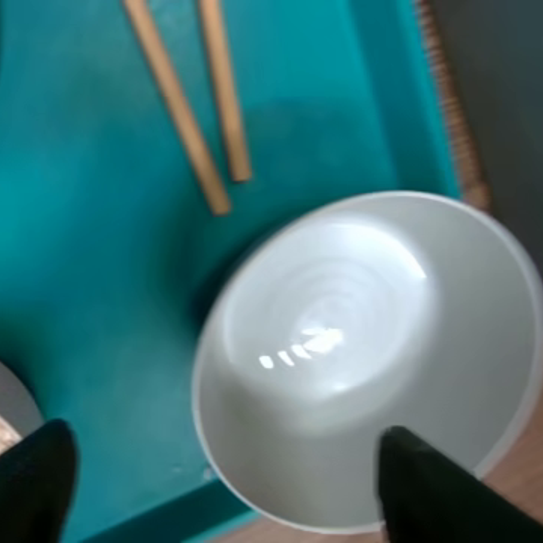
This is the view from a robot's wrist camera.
How far is the chopstick at pixel (222, 201) displaced vertically from the end effector's aim, in the end effector frame? (in cm) Use signs: + is up. +1.8
Where is the chopstick at pixel (222, 201) left-right relative to the gripper fingers, and how far? (in cm) Count right as positive. -0.2
In this wrist-cam shot, is the small white bowl at pixel (376, 329) right of the fingers? Yes
How far ahead of the fingertips, along the gripper's axis, is the chopstick at pixel (222, 201)? (in cm) 9.9
